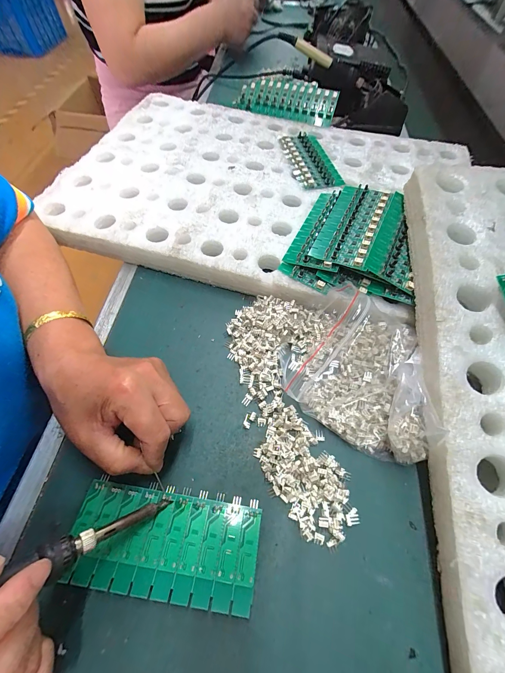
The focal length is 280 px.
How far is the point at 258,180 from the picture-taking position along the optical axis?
403 mm

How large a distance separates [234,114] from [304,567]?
2.073 feet

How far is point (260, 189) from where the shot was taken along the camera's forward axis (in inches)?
15.31

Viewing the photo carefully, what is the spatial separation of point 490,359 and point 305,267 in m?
0.18

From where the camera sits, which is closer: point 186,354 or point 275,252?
point 186,354

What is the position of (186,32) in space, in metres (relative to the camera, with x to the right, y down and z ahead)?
(-0.200, -0.923, 0.846)

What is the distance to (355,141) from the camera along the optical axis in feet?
1.51

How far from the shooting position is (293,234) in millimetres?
347

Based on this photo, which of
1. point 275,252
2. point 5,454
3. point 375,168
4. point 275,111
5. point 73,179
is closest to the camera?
point 5,454

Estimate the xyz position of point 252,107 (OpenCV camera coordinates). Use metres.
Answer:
(0.000, -0.416, 0.507)

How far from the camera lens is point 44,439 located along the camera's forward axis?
24.6cm

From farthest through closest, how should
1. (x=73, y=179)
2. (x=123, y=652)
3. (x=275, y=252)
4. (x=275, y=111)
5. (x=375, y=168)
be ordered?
1. (x=275, y=111)
2. (x=375, y=168)
3. (x=73, y=179)
4. (x=275, y=252)
5. (x=123, y=652)

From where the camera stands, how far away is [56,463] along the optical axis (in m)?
0.24

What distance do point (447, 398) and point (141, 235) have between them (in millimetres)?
350

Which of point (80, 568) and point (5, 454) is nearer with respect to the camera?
point (80, 568)

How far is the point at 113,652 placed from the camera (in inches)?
7.28

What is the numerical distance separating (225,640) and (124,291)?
32.8 centimetres

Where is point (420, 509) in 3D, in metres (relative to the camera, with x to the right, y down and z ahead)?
(0.139, 0.144, 0.232)

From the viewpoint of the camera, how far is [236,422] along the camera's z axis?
0.861 feet

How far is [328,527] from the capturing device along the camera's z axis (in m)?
0.22

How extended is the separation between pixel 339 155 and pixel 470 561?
1.644ft

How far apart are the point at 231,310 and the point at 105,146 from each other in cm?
33.9
